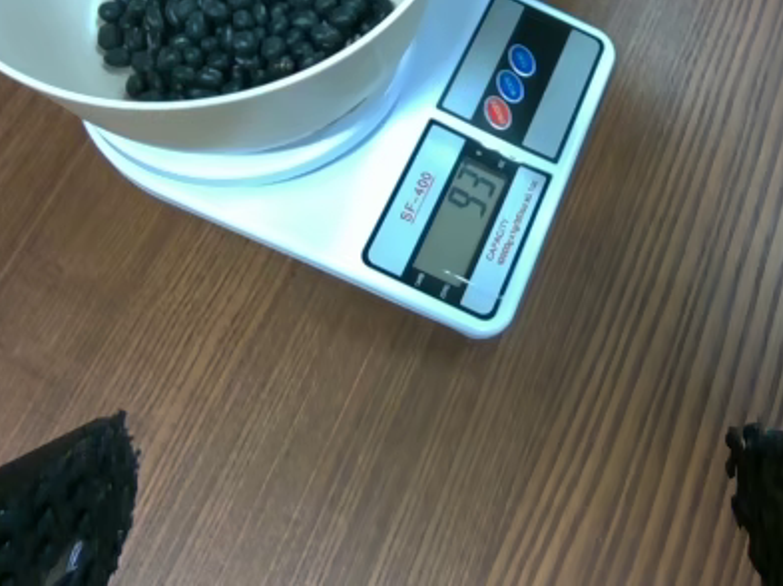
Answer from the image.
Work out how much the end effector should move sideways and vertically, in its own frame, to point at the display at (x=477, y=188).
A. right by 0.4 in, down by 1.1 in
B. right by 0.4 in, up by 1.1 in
A
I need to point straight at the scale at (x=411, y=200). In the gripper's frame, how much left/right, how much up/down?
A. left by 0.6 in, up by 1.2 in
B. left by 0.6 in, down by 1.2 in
B
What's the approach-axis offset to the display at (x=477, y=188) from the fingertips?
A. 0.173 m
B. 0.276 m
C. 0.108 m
A
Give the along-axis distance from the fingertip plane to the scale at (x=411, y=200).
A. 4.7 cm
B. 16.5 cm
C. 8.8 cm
B
